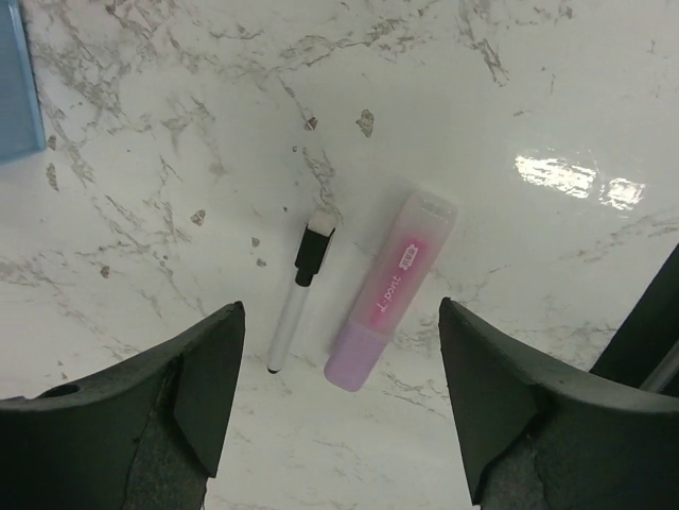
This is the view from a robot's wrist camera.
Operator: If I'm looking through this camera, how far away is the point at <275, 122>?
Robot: The point at <275, 122> is at a depth of 188 millimeters.
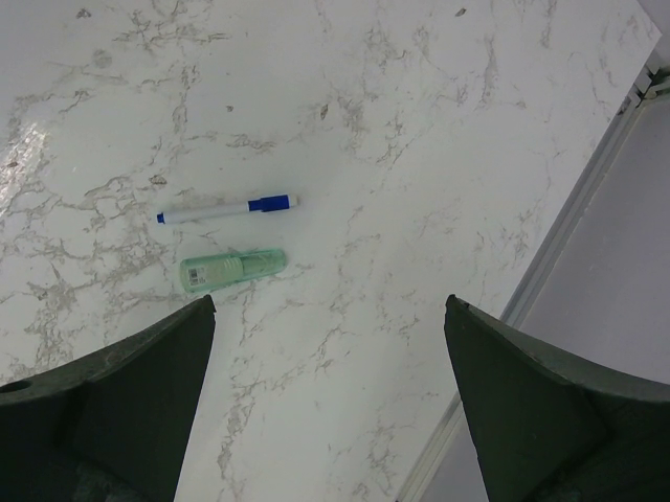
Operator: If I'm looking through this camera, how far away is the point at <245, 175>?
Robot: The point at <245, 175> is at a depth of 342 millimeters.
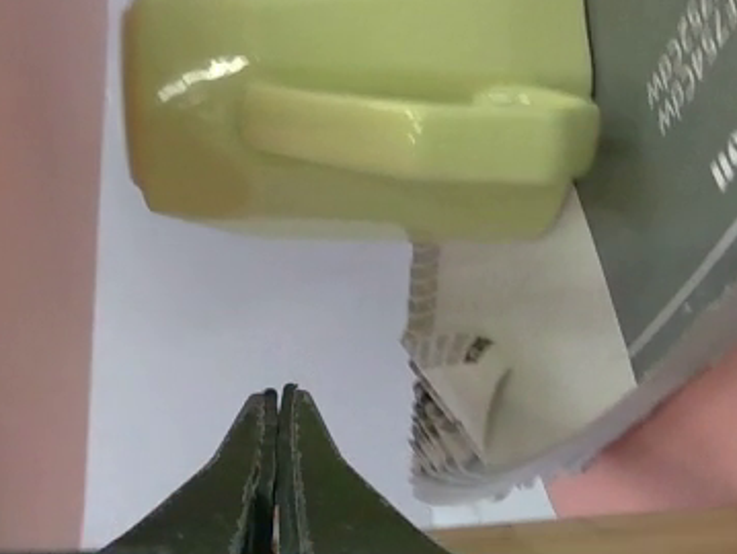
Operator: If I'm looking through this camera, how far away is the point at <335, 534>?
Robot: The point at <335, 534> is at a depth of 79 millimeters.
